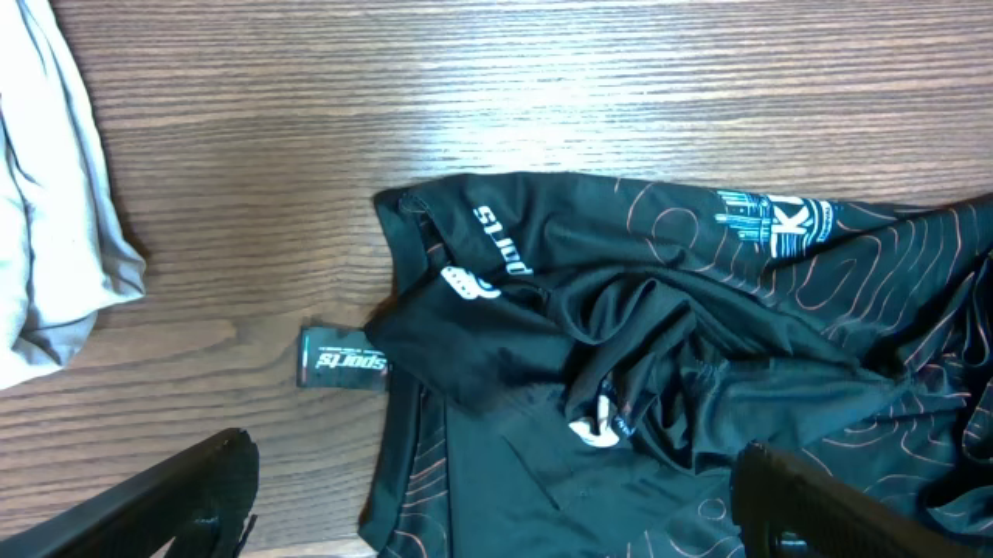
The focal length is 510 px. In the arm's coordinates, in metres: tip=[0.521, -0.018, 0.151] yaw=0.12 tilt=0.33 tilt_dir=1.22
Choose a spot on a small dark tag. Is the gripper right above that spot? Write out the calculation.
Small dark tag: pixel (343, 360)
Spot straight below the gripper: (446, 302)
Offset right in the image ≈ -0.049 m
Offset up in the image ≈ -0.029 m
Image right, in the arm's axes = (cos(yaw), sin(yaw)) = (cos(0.12), sin(0.12)) = (0.993, 0.120)
Image up, in the arm's axes = (-sin(yaw), cos(yaw)) = (-0.120, 0.993)
Move = offset right · image right + offset up · image up = -0.049 · (0.993, 0.120) + (-0.029) · (-0.120, 0.993) = (-0.045, -0.035) m
Target = tip + move = (0.521, -0.018) + (-0.045, -0.035) = (0.476, -0.053) m
Distance to move = √((-0.045)² + (-0.035)²) = 0.057 m
Lined up (within 0.02 m)? 0.057 ≥ 0.02, so no
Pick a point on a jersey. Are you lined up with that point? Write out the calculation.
Jersey: pixel (667, 372)
Spot straight below the gripper: (446, 302)
Offset right in the image ≈ 0.115 m
Offset up in the image ≈ -0.040 m
Image right, in the arm's axes = (cos(yaw), sin(yaw)) = (cos(0.12), sin(0.12)) = (0.993, 0.120)
Image up, in the arm's axes = (-sin(yaw), cos(yaw)) = (-0.120, 0.993)
Move = offset right · image right + offset up · image up = 0.115 · (0.993, 0.120) + (-0.040) · (-0.120, 0.993) = (0.119, -0.026) m
Target = tip + move = (0.521, -0.018) + (0.119, -0.026) = (0.640, -0.044) m
Distance to move = √(0.119² + (-0.026)²) = 0.122 m
Lined up (within 0.02 m)? 0.122 ≥ 0.02, so no
